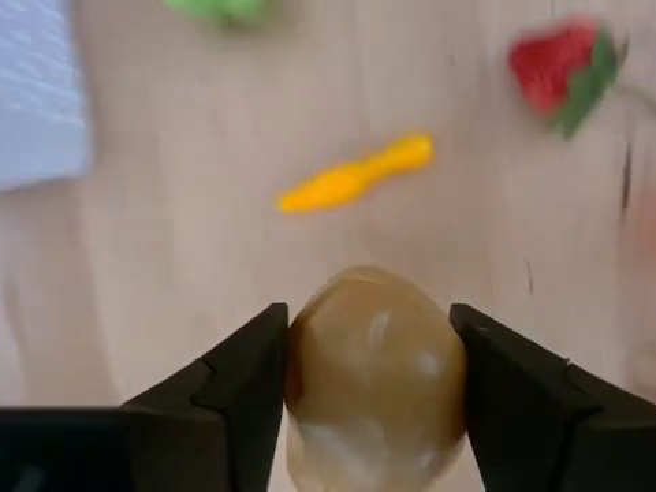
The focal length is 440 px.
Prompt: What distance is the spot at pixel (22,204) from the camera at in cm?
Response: Maybe 21.5 cm.

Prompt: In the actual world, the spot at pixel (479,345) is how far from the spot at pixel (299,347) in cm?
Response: Somewhere around 3.6 cm.

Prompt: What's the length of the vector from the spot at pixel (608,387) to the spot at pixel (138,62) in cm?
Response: I get 20.9 cm.

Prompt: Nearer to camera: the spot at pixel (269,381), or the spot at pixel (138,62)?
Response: the spot at pixel (269,381)

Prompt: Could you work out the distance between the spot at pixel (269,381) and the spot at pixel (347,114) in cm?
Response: It's about 13.2 cm.

